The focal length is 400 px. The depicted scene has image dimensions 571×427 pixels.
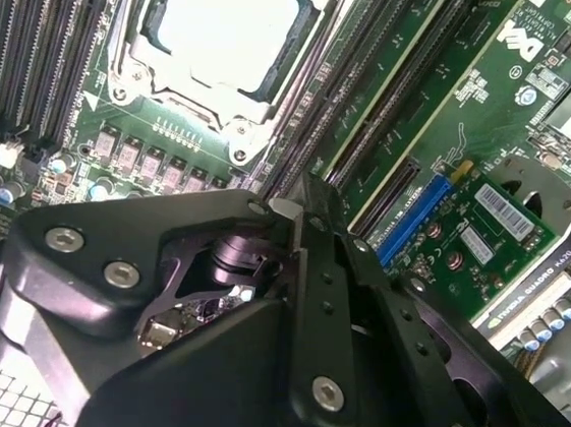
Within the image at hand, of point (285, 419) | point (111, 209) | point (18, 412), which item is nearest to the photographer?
point (285, 419)

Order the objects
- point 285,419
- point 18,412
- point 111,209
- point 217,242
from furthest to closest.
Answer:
point 18,412 > point 217,242 > point 111,209 > point 285,419

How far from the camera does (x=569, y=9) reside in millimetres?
154

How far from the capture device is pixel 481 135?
178 millimetres

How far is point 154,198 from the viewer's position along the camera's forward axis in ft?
0.317

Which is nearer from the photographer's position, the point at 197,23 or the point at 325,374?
the point at 325,374

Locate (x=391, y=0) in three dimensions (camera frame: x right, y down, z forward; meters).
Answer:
(0.040, -0.080, 0.151)

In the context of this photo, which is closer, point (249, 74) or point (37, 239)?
point (37, 239)

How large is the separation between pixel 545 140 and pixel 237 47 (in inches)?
5.50

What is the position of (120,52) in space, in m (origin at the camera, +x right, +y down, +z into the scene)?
(-0.065, -0.063, 0.157)

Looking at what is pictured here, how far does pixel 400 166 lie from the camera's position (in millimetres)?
179

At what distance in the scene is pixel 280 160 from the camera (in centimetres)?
18.2

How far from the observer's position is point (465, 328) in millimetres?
110

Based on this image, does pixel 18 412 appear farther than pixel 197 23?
Yes

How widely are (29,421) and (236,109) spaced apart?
0.957 ft

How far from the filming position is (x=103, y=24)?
0.155 meters

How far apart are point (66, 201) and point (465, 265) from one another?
179mm

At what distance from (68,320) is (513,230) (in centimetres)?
13.3

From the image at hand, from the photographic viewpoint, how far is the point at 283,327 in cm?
7.9

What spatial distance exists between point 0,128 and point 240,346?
0.512 ft

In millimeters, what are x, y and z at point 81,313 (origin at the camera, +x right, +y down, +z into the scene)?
(-34, 17, 66)

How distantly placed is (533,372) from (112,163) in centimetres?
25.9

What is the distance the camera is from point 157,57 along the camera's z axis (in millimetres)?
155
